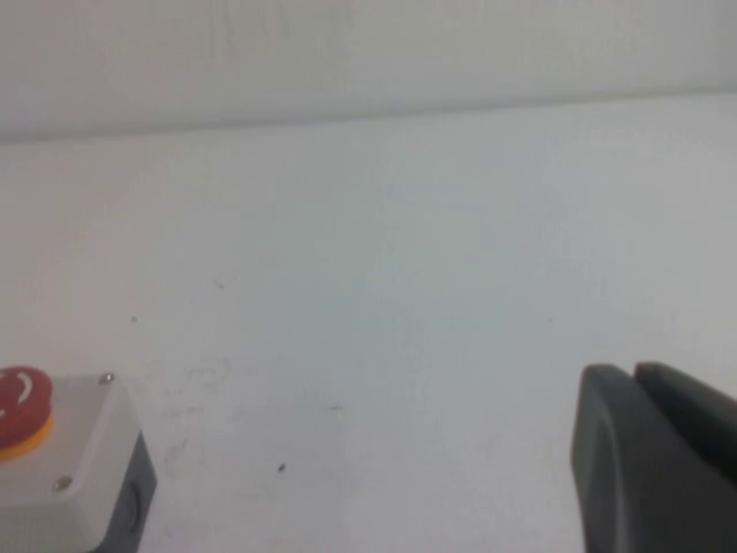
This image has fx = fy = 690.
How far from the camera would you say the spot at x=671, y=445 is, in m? Relative to the camera, the spot at x=671, y=445 sits at a depth of 0.073 m.
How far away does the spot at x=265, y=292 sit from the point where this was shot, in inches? From the viewpoint of this photo, the spot at x=265, y=292 is 19.0 in away.
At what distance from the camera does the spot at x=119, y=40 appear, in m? The spot at x=119, y=40 is at a depth of 0.638 m.
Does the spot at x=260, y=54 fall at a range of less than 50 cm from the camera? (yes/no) no
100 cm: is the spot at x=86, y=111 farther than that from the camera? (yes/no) no
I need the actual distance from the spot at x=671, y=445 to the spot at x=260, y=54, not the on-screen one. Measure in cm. The Euclidean distance from the spot at x=671, y=445 to the spot at x=260, y=54 measures 63.9 cm.
